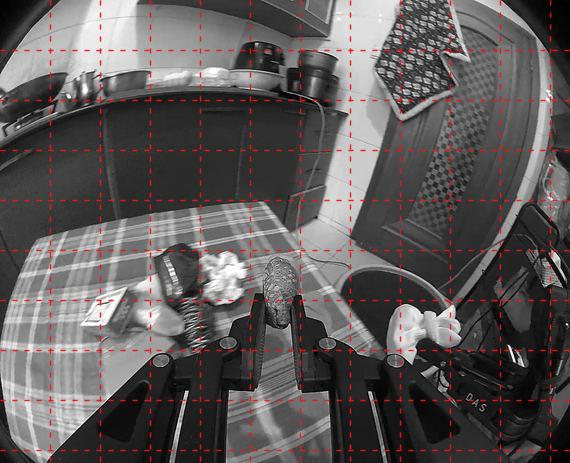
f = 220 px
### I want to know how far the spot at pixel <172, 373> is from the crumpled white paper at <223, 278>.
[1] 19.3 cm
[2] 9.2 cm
[1]

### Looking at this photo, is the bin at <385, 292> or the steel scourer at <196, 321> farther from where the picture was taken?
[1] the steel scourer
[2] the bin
[2]

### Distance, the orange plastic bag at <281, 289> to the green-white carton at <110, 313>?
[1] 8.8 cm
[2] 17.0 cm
[2]

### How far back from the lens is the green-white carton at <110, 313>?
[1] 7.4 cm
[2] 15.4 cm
[2]

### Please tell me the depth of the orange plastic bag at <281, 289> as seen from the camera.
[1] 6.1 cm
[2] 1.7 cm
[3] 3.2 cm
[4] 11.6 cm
[4]

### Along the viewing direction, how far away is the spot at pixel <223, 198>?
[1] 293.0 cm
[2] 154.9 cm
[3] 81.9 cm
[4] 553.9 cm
[3]

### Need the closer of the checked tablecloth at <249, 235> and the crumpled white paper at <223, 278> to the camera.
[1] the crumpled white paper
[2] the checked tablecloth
[1]

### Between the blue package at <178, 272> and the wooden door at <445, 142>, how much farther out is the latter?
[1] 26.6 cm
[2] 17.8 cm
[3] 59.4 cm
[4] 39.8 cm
[3]

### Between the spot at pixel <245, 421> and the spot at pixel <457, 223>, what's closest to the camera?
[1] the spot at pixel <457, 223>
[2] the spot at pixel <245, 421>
[2]

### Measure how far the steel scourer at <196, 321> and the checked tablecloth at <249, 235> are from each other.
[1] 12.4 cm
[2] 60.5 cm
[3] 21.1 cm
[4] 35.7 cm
[3]

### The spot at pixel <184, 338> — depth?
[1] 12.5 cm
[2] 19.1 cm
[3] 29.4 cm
[2]

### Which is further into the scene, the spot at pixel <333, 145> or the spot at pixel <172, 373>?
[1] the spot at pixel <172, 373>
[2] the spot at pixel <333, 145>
[2]

